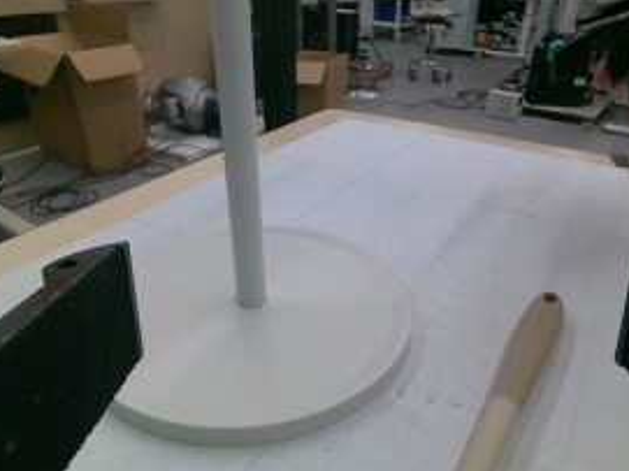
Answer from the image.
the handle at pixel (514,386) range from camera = 10.4 in.
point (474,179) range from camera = 21.5 in.
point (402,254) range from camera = 16.0 in.
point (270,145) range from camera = 25.6 in.
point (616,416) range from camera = 10.2 in.
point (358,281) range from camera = 13.8 in.
